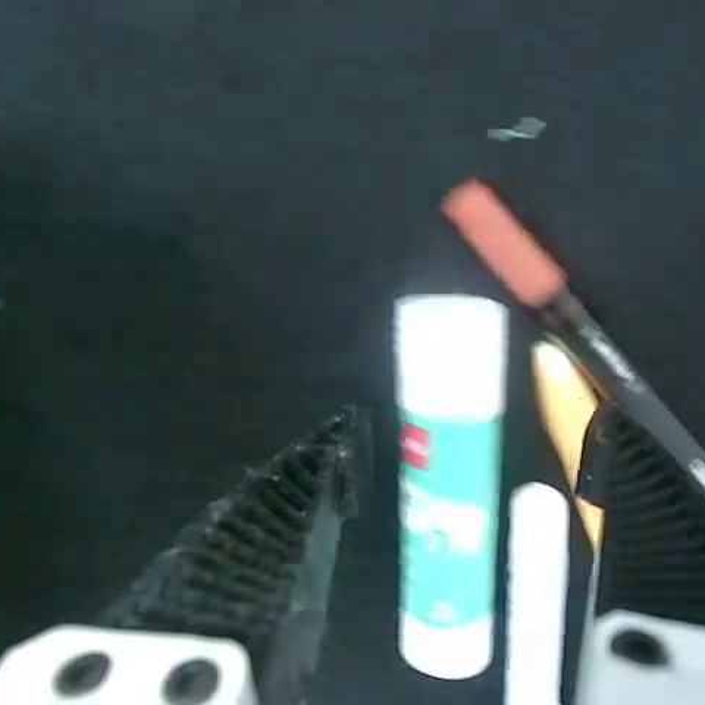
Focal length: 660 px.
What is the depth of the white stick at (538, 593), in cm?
16.2
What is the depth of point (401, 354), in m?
0.138
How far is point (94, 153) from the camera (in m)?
0.133
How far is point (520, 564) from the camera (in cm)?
15.8
